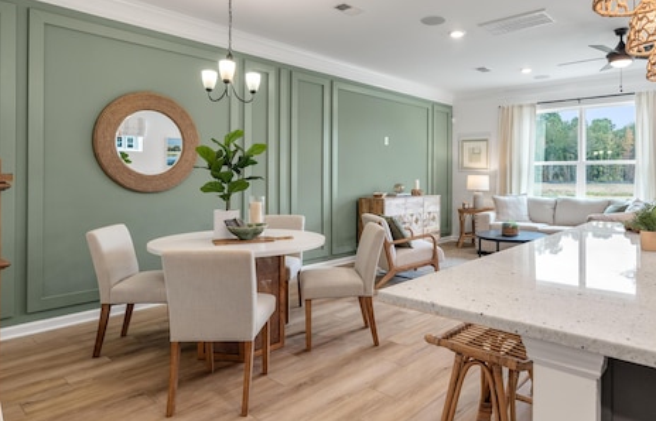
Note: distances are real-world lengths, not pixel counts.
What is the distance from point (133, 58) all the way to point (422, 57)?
11.0 ft

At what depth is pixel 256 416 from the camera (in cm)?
233

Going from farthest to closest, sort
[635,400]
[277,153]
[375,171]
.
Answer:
[375,171] → [277,153] → [635,400]

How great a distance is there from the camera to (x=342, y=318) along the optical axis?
12.4ft

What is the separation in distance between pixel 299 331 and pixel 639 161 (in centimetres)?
567

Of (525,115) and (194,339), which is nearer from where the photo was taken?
(194,339)

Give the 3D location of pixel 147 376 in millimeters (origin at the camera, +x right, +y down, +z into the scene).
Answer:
(-1079, 1006, 2831)

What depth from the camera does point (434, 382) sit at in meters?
2.60

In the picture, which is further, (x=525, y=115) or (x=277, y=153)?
(x=525, y=115)

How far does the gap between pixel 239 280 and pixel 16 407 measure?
4.46 ft

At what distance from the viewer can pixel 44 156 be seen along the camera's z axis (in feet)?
12.1

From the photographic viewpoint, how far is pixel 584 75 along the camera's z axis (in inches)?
244

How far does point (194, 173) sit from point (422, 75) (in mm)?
3809

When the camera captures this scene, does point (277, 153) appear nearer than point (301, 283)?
No

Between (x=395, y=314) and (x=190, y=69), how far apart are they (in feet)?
10.2

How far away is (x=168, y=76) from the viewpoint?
14.2 feet

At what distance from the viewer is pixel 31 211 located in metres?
3.63

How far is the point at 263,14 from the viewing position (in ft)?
13.9

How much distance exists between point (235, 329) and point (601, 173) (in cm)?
647

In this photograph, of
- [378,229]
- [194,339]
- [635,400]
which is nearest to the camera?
[635,400]

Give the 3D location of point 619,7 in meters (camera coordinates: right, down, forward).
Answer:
(1.10, -0.76, 1.51)

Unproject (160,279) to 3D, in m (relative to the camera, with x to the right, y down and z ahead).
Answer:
(-1.16, 0.48, 3.25)

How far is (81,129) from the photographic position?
384cm
